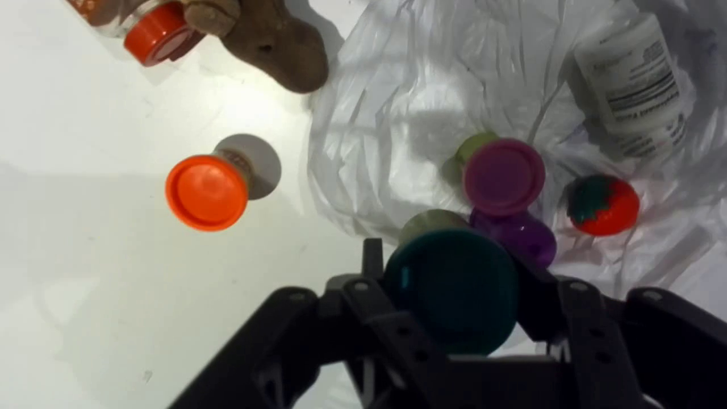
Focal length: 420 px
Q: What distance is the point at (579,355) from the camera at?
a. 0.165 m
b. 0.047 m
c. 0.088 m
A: c.
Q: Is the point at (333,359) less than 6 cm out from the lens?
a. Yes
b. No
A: b.
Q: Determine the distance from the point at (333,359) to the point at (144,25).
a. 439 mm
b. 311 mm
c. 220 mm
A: c.
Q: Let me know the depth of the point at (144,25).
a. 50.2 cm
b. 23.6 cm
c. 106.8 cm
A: b.
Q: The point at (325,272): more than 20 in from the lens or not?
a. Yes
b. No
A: b.
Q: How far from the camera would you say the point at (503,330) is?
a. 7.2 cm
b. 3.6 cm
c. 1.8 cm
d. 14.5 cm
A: d.
